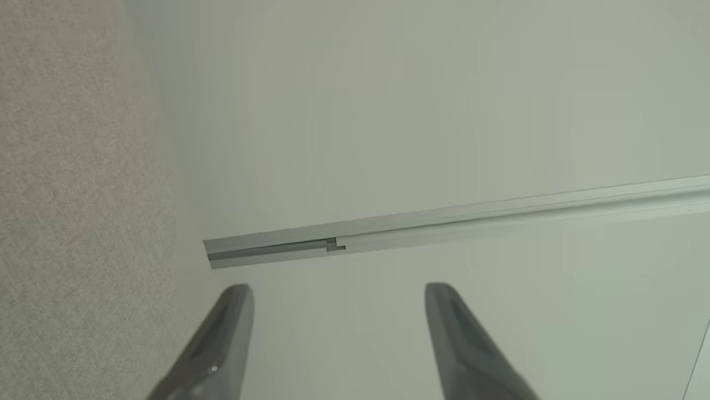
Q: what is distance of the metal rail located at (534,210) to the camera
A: The camera is 30.6 inches from the metal rail located at (534,210).
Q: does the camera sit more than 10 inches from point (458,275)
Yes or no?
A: Yes.
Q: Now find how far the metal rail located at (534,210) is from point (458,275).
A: I get 7.0 inches.
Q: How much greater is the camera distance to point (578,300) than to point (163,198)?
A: Point (578,300) sits 18.7 inches further back.
